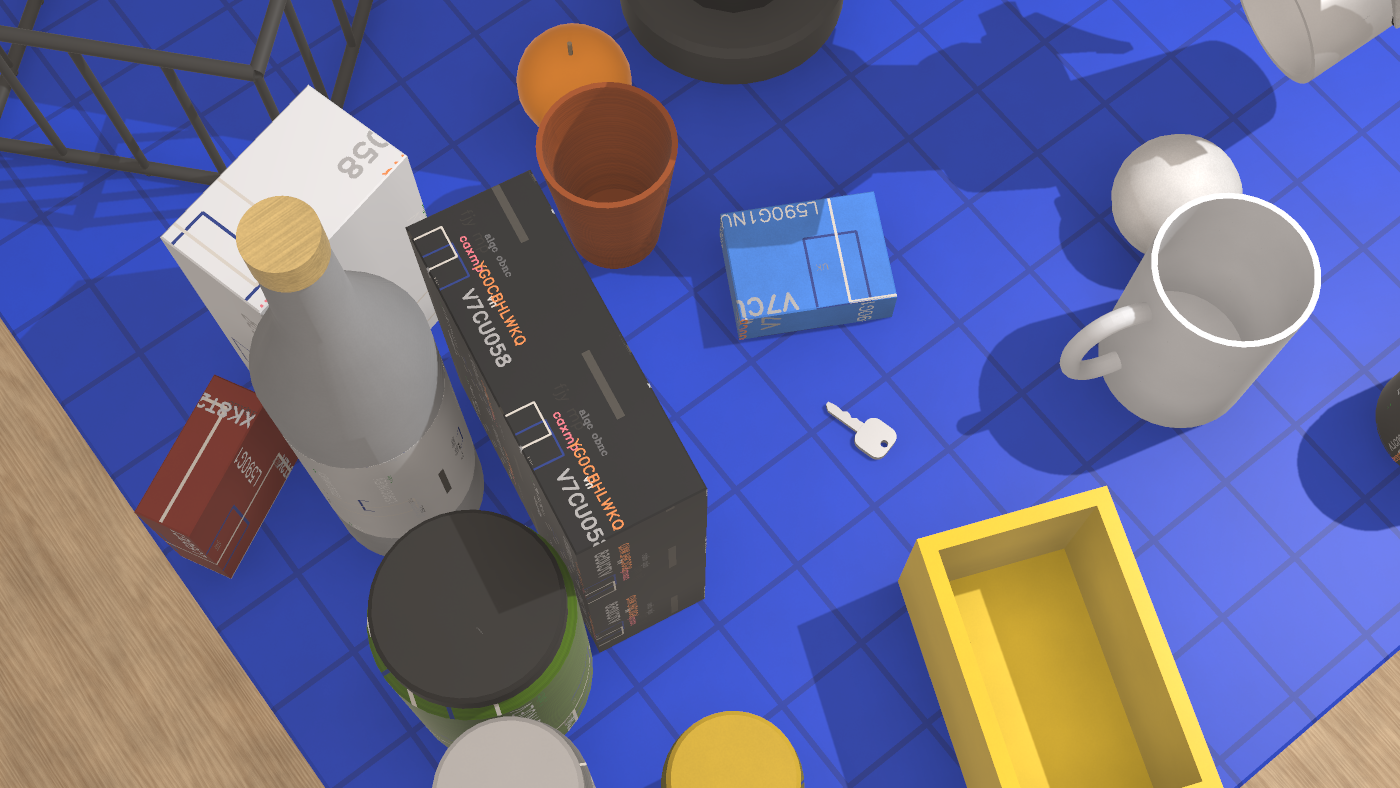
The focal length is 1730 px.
> What's the distance from my viewpoint to the box @ x=218, y=478, in cm? Just the number.
80.9
> What's the distance from my viewpoint to the mug @ x=1218, y=289, in cm? Just the number.
90.8
> What's the distance from my viewpoint to the spot at x=300, y=346, in cm? Just the number.
66.6
